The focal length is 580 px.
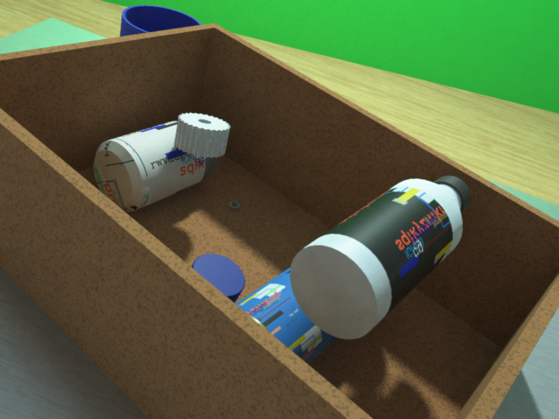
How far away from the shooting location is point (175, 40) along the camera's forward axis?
0.514 m

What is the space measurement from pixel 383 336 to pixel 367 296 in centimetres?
15.7

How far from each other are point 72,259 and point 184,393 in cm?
10.3

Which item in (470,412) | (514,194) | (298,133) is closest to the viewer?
(470,412)

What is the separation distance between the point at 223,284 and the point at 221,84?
28.1cm

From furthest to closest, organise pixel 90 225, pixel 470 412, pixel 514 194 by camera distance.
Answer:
1. pixel 514 194
2. pixel 90 225
3. pixel 470 412

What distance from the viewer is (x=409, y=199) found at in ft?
1.164

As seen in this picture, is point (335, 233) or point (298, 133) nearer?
point (335, 233)

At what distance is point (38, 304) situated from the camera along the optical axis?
39.0cm

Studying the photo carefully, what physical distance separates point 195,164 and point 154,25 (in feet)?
0.869

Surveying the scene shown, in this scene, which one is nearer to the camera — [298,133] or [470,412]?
[470,412]

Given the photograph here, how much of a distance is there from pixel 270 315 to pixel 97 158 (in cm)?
21.3

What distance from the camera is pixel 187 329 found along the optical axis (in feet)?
0.944

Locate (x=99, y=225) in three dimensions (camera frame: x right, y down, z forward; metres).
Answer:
(-0.095, 0.009, 0.307)

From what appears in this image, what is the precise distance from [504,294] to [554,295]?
11.1 cm

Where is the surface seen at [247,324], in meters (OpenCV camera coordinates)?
(-0.015, 0.052, 0.263)

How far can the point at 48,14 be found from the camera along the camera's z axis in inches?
98.11

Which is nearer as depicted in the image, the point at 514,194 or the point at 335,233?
the point at 335,233

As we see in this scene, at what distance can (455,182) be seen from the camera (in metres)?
0.410

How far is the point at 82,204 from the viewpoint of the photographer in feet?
1.019

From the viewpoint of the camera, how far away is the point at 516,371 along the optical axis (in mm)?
283

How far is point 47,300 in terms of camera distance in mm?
379

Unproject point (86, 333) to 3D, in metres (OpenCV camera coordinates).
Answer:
(-0.120, 0.077, 0.359)
